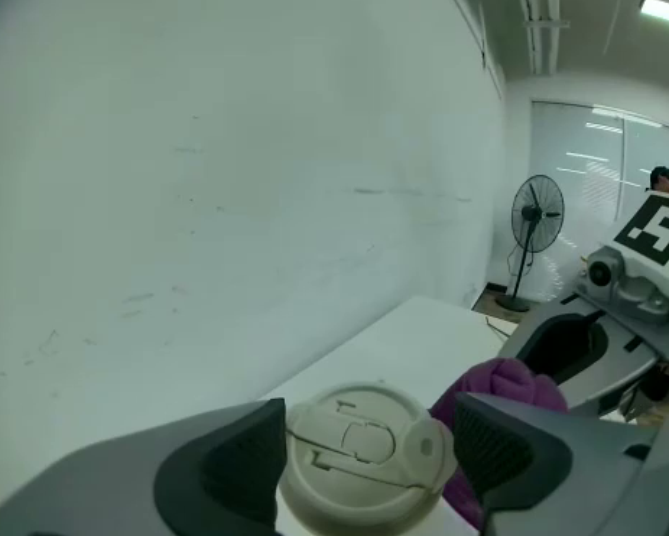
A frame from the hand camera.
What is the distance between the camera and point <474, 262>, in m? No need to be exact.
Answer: approx. 1.37 m
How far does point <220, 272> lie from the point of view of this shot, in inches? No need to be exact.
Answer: approx. 12 in
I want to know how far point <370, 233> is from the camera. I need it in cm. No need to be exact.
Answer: approx. 51 cm
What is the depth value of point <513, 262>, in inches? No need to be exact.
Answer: approx. 73 in
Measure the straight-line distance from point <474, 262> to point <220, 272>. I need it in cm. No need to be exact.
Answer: approx. 158 cm
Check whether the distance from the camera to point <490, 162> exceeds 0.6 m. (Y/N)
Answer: Y
